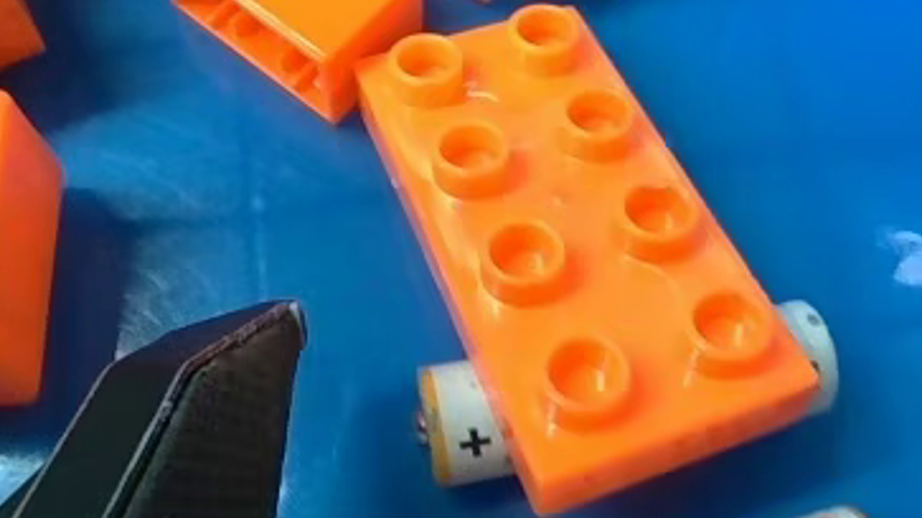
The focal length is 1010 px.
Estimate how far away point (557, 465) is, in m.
0.095
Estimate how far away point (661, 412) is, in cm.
9.8
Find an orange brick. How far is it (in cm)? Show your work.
Pixel: (631, 346)
Edges: (447, 295), (692, 190)
Span in the image = sqrt((692 - 447)^2 + (295 - 190)^2) = 267 px
Real span: about 2.9 cm
Distance = focal length * real span / span in the image = 1010 * 2.9 / 267 = 11.0 cm
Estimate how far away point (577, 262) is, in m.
0.107
